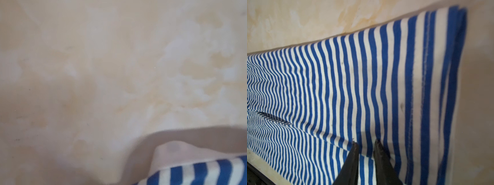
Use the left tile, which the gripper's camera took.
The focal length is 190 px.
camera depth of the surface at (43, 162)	4 inches
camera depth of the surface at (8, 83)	3 inches
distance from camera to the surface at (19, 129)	3 inches
